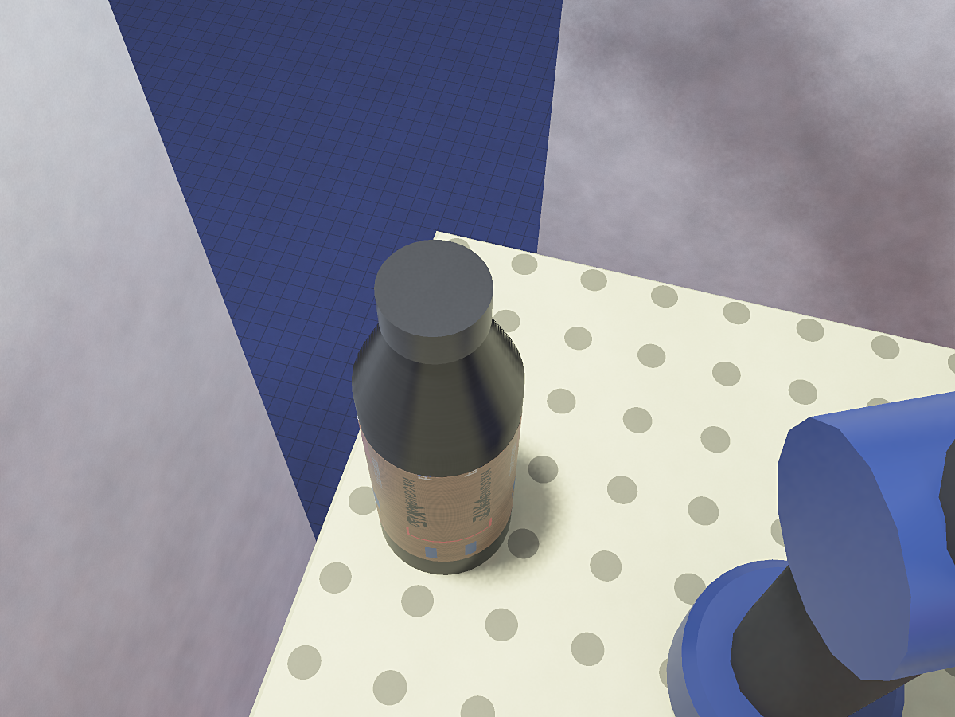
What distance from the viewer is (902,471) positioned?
0.176 meters

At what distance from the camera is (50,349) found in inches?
16.02

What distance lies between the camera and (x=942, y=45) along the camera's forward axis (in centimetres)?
68.8

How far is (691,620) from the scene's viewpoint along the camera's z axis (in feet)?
1.027

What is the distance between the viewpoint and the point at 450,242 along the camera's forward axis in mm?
247

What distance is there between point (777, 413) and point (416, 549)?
6.33 inches

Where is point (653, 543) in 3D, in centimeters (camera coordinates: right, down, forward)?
(6.7, 7.0, 36.0)

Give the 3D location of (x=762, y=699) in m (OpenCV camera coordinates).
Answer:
(0.086, 0.103, 0.287)

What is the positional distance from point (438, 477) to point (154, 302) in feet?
0.880

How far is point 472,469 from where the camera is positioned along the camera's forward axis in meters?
0.278

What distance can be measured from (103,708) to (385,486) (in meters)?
0.345

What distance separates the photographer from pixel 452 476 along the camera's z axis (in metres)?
0.278

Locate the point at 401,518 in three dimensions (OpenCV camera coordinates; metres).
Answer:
(-0.025, 0.053, 0.315)

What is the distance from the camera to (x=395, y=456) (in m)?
0.273

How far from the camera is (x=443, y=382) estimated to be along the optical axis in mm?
250

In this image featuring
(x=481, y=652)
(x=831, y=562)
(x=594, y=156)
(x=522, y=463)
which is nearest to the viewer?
(x=831, y=562)

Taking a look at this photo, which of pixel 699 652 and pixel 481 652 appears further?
pixel 481 652

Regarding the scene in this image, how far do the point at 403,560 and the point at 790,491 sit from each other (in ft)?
0.582

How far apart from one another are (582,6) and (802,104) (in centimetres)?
19.4

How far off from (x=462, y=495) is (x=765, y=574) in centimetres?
10.9

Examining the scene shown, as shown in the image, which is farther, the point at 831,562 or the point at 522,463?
the point at 522,463

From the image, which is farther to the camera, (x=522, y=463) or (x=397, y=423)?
(x=522, y=463)

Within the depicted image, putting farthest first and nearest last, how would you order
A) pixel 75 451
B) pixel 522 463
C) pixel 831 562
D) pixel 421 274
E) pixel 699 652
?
1. pixel 75 451
2. pixel 522 463
3. pixel 699 652
4. pixel 421 274
5. pixel 831 562
